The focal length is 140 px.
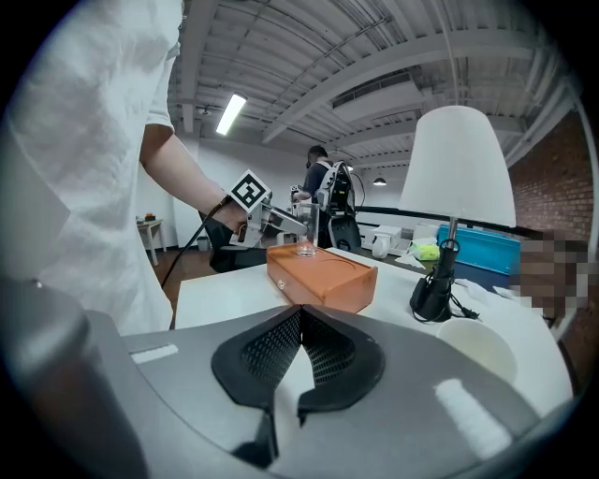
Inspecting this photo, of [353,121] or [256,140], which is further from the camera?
[256,140]

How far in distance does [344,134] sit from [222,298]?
445.9 cm

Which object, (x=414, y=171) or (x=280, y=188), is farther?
(x=280, y=188)

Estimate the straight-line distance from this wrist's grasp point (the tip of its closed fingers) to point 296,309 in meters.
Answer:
0.008

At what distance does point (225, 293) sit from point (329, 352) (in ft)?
1.00

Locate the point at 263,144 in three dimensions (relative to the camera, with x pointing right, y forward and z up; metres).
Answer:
(-1.081, 3.573, 2.599)

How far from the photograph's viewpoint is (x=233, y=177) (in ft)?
10.88

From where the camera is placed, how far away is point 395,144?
3316 millimetres

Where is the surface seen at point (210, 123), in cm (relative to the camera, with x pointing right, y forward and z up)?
(-227.2, 260.4, 280.3)

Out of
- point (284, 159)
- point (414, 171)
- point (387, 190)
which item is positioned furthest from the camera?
point (387, 190)

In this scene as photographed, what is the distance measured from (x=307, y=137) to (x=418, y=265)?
4400mm

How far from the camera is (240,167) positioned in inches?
132.70

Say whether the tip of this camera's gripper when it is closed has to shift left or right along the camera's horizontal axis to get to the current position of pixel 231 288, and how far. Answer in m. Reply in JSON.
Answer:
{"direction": "left", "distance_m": 0.164}

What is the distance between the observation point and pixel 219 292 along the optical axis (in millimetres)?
294

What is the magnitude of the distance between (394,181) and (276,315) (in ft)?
19.99

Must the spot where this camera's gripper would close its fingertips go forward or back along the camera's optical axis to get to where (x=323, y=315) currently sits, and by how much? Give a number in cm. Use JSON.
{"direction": "back", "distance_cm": 1.9}

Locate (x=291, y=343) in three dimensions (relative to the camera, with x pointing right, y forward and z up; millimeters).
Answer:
(-7, 84, -76)

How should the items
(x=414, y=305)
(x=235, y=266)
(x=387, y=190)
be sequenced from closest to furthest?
(x=414, y=305) < (x=235, y=266) < (x=387, y=190)

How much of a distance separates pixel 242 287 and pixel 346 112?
309.2 centimetres

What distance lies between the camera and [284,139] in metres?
3.85

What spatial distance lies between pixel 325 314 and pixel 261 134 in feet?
14.97

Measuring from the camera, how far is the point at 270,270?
0.36 meters

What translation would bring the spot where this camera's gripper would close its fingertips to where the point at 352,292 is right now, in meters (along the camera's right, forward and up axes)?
(0.092, 0.111, -0.042)

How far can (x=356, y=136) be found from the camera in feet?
10.54

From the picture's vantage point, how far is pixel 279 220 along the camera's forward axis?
0.31 meters

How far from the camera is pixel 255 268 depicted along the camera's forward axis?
43.7 centimetres

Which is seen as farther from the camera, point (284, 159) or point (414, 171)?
point (284, 159)
